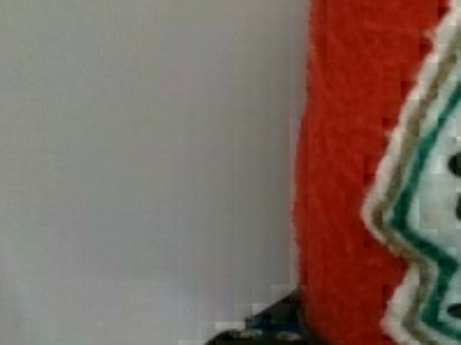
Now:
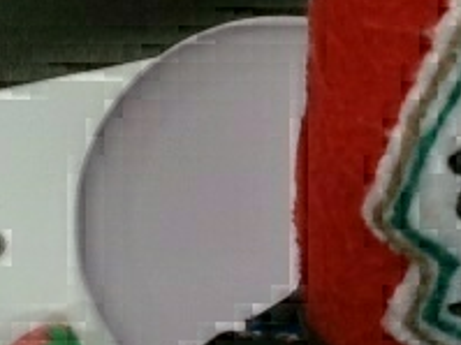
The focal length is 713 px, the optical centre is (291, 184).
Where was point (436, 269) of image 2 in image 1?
moved
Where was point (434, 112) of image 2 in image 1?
moved
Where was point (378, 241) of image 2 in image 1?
moved
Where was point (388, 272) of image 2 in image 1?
moved
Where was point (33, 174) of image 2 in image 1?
out of view
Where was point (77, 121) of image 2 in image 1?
out of view
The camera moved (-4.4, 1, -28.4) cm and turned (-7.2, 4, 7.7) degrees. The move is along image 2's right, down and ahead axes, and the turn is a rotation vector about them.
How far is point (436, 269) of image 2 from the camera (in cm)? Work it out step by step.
In image 1: it moved, so can't triangulate
Estimated depth ≈ 11.3 cm
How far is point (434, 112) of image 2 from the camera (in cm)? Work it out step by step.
In image 1: it moved, so can't triangulate
Estimated depth ≈ 10.5 cm
